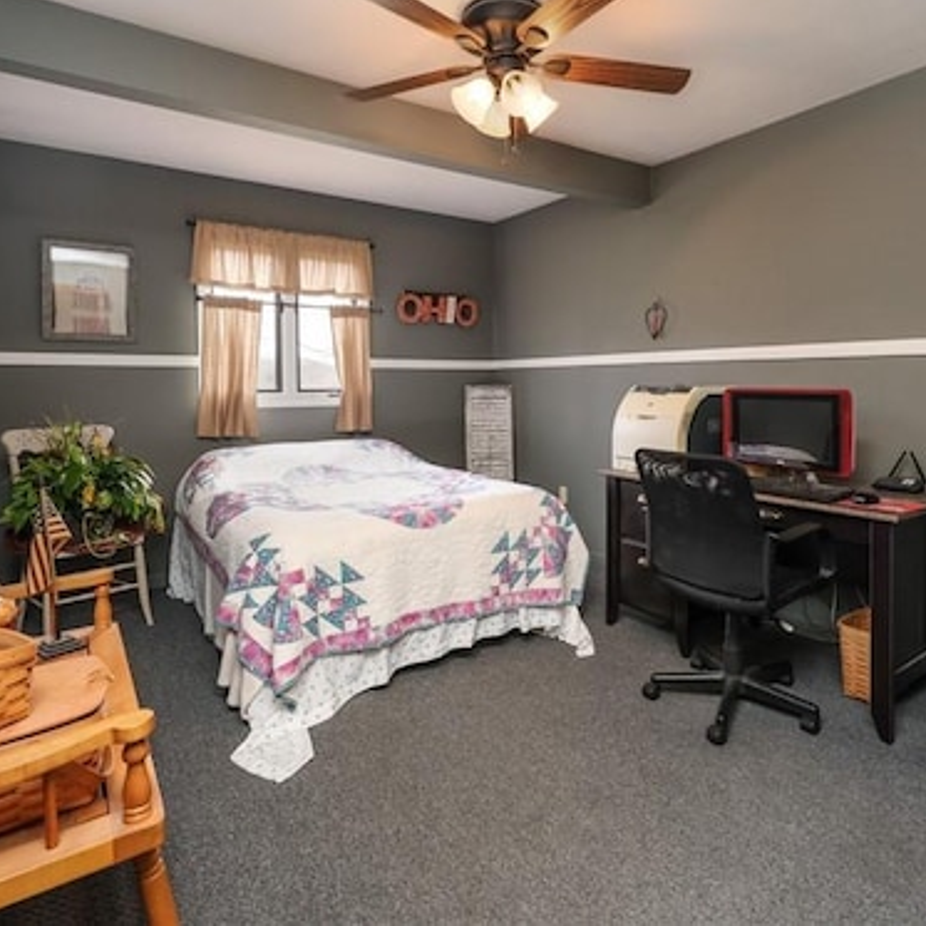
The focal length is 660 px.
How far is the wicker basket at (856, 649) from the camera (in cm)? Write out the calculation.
Endpoints: (857, 608), (856, 701)
Actual size ≈ 36.5 cm
Apparent size = √((857 - 856)² + (701 - 608)²) = 93 px
Distance from the camera = focal length · actual size / apparent size = 660 · 36.5 / 93 = 259.0 cm
